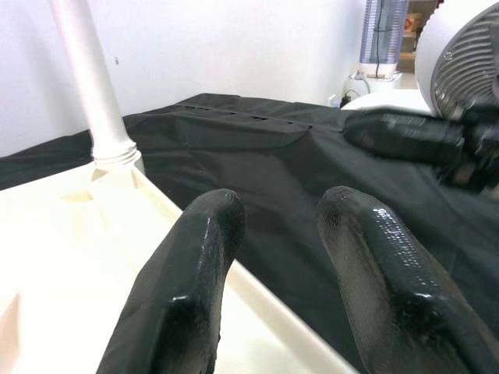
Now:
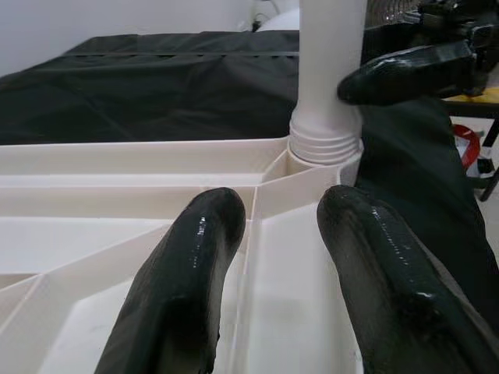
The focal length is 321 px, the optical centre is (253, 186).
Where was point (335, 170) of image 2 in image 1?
hidden
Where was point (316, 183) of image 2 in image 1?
hidden
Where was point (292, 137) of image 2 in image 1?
hidden
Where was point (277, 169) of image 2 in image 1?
hidden
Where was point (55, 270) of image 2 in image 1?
hidden
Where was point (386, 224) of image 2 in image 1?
on the gripper
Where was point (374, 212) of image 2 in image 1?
on the gripper
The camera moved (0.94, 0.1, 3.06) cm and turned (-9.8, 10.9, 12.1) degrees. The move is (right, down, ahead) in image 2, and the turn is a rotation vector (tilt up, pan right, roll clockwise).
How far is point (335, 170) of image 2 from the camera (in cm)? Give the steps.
In image 1: hidden, so can't triangulate
Depth ≈ 20.6 cm
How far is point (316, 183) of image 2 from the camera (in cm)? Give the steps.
In image 1: hidden, so can't triangulate
Depth ≈ 20.6 cm
